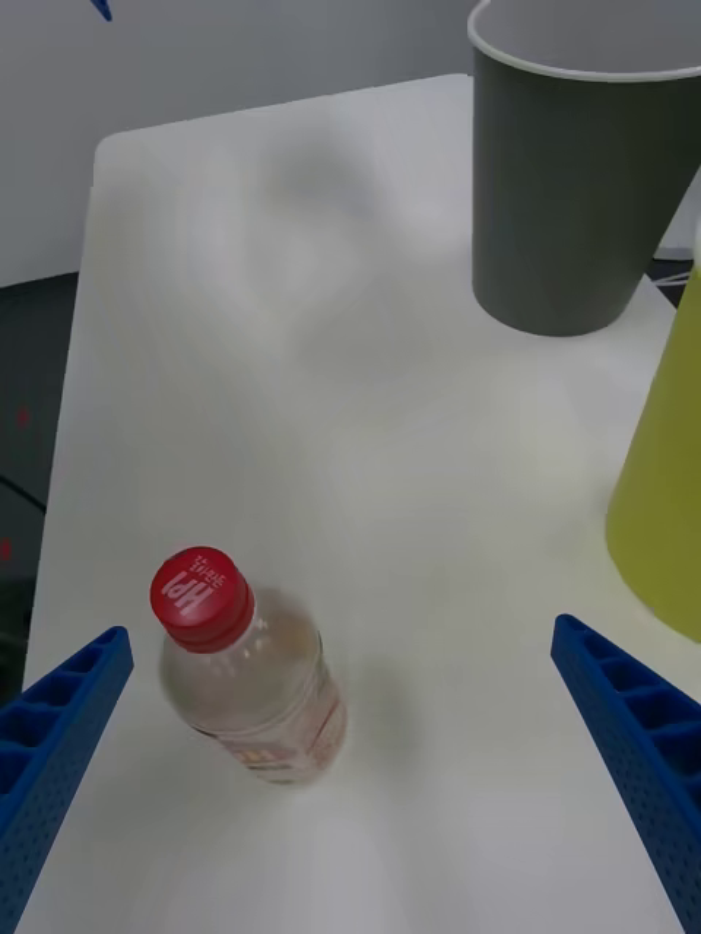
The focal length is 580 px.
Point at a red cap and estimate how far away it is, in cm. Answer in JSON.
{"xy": [203, 601], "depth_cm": 18.6}
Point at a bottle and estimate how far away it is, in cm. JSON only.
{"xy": [262, 679], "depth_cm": 21.2}
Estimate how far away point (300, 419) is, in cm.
51.2
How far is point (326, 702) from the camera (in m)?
0.283
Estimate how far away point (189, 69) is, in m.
1.551
